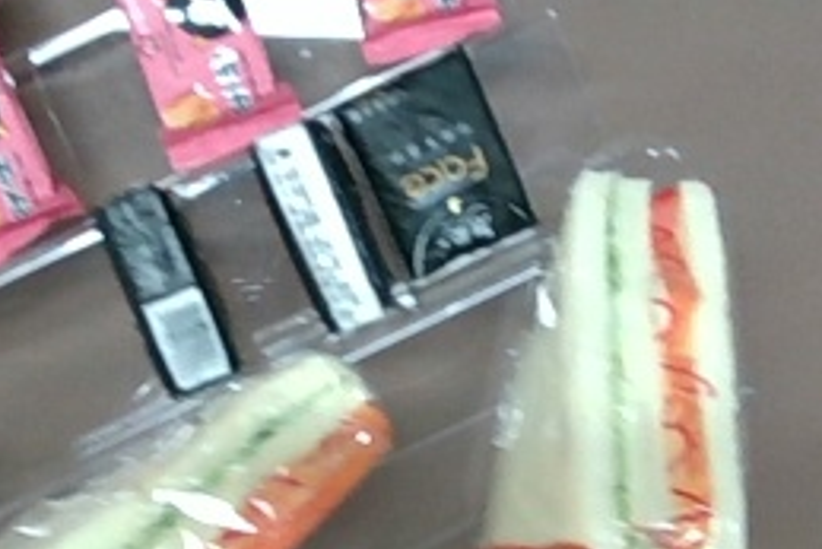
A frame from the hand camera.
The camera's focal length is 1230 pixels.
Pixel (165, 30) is 0.07 meters above the work surface.
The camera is 0.57 meters above the work surface.
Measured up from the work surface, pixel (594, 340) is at 0.21 meters.
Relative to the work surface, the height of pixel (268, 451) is 0.19 meters.
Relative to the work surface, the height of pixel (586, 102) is 0.00 meters.
